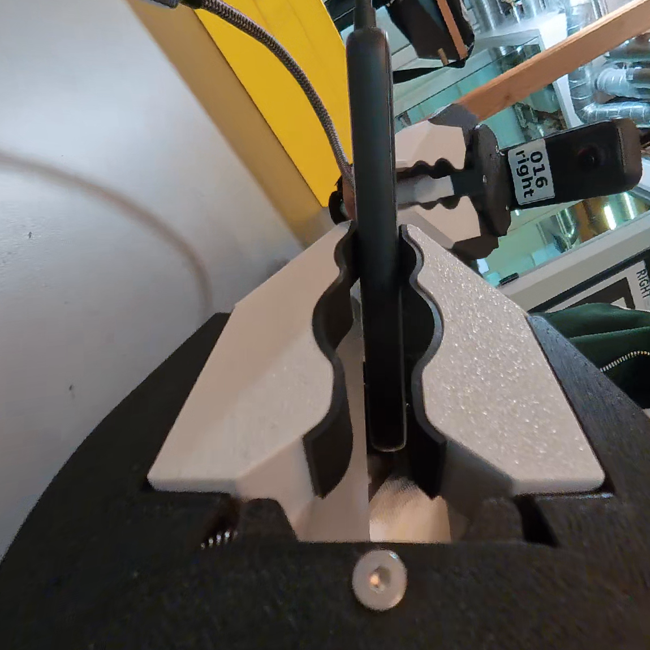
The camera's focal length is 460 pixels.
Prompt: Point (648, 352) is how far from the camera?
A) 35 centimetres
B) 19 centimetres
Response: A

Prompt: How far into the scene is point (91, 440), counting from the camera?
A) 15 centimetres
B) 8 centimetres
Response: B

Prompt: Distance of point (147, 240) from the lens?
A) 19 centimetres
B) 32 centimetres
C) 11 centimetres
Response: A

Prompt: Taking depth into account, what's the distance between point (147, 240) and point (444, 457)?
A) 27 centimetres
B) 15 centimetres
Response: B

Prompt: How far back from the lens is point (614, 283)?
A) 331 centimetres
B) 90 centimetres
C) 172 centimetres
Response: B

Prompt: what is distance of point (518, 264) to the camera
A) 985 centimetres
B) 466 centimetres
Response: B

